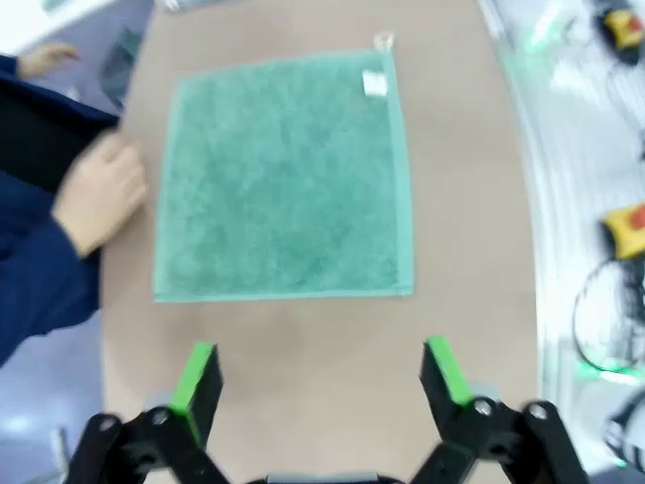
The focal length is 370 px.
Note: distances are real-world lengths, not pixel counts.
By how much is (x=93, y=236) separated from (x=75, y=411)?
1652 millimetres

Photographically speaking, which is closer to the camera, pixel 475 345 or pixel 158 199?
pixel 475 345

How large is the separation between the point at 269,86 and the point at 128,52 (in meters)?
1.08

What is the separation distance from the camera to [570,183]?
1.752ft

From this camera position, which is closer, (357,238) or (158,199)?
(357,238)

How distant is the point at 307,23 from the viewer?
0.50m

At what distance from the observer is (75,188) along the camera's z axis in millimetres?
378

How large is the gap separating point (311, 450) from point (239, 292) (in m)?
0.22

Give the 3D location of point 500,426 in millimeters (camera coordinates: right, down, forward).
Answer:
(50, 50, 86)

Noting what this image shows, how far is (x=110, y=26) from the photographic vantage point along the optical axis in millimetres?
1771

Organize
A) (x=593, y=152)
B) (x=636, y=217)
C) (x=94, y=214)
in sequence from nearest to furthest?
(x=94, y=214)
(x=636, y=217)
(x=593, y=152)

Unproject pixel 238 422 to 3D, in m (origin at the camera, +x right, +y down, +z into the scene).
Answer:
(-0.106, 0.221, 0.421)

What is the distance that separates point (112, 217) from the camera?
414 millimetres

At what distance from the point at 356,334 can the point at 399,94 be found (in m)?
0.32

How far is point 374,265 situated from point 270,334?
149 mm

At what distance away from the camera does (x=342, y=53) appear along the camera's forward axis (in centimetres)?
48.1

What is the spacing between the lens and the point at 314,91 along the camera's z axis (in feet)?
1.56

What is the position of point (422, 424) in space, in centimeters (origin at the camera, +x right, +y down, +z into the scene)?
(12.0, 20.8, 38.9)

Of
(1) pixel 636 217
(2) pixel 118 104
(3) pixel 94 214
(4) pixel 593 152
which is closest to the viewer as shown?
(3) pixel 94 214

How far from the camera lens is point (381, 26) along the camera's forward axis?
1.579ft

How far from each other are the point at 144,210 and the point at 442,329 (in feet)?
1.42

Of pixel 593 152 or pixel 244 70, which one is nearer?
pixel 244 70

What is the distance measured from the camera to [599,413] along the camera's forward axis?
0.40 m
